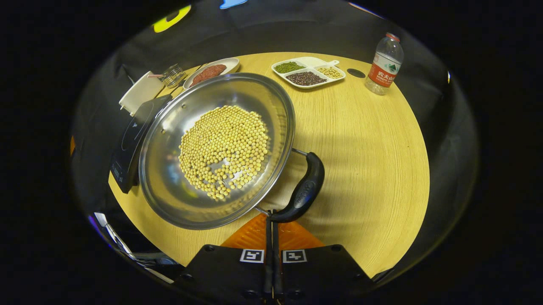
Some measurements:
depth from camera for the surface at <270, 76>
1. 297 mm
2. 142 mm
1. 297 mm
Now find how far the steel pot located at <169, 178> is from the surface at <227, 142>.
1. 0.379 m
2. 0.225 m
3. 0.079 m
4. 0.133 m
4. 0.133 m
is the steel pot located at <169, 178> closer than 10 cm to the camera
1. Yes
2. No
2. No
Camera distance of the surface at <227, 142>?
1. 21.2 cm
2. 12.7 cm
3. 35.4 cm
1. 21.2 cm
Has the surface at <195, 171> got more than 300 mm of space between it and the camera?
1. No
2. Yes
1. No
